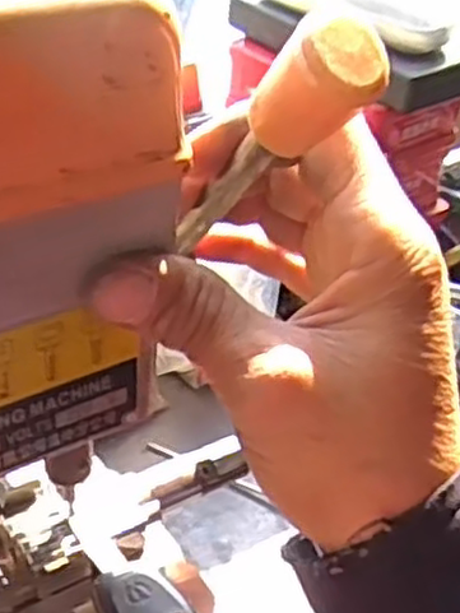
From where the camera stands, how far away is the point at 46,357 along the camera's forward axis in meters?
0.24

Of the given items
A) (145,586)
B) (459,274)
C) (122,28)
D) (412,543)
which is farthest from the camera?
(459,274)

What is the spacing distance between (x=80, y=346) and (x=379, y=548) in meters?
0.10

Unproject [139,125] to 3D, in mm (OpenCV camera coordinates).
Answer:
(-22, -42, 212)

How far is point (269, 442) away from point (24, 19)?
0.375 ft

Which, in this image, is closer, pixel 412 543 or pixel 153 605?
pixel 412 543

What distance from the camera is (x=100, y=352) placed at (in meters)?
0.25

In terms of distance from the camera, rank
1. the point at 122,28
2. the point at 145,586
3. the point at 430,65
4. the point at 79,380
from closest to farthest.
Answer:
the point at 122,28 → the point at 79,380 → the point at 145,586 → the point at 430,65

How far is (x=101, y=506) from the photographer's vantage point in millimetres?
314

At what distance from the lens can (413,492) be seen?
0.736 feet

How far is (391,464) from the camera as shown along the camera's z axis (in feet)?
0.73

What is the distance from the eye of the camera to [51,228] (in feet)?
0.70

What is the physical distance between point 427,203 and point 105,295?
44.8 centimetres

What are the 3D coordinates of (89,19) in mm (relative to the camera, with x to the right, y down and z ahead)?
(-30, -61, 193)

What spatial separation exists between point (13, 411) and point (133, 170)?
7.7 cm

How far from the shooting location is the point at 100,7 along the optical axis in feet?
0.63

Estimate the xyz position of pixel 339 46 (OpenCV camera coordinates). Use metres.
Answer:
(0.024, -0.056, 0.197)

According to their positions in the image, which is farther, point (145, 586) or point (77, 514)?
point (77, 514)

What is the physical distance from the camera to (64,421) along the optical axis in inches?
10.09

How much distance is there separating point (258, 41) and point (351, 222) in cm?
40.2

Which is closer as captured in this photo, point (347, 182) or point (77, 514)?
point (347, 182)

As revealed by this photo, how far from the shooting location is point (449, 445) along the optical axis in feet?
0.76

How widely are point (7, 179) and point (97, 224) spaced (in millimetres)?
29
